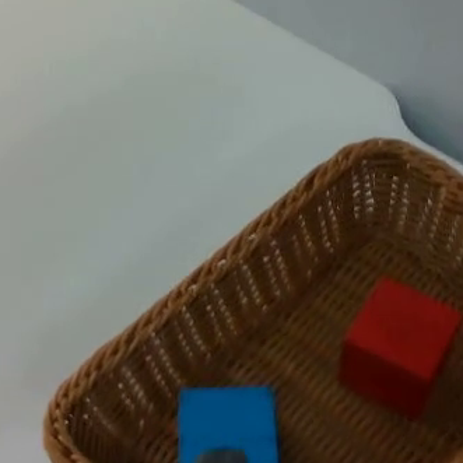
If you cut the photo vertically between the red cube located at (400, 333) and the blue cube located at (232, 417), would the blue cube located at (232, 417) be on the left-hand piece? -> yes
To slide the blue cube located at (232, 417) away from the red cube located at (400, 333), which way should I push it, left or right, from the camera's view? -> left
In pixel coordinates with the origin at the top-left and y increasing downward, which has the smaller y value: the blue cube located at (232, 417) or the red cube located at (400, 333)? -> the red cube
